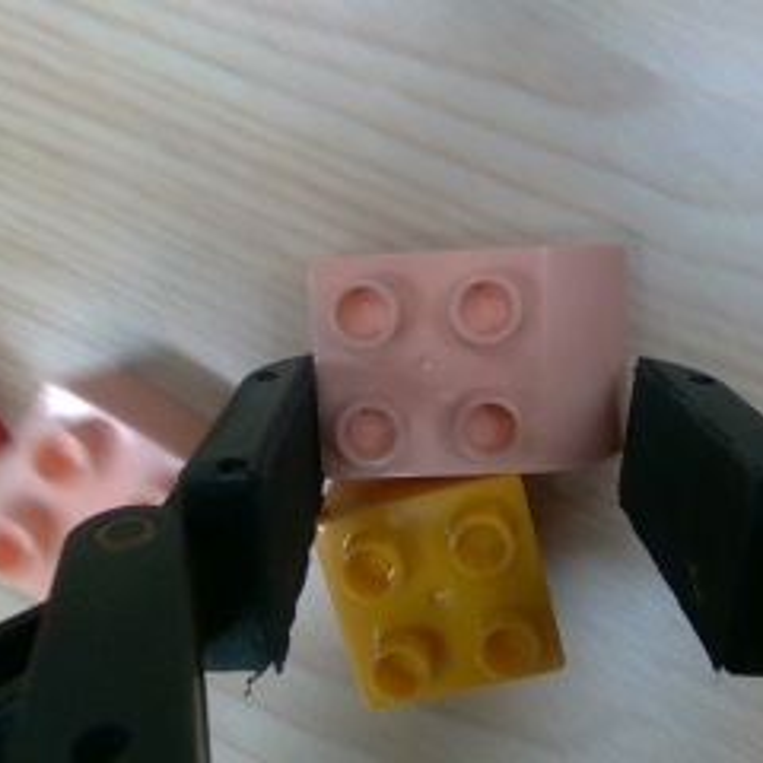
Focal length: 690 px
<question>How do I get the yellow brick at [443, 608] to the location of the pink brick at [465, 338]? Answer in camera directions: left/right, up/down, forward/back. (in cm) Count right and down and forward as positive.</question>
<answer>[0.3, -3.4, -0.2]</answer>
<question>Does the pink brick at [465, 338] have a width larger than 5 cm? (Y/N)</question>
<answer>N</answer>
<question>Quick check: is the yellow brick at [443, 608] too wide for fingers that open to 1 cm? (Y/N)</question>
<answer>Y</answer>
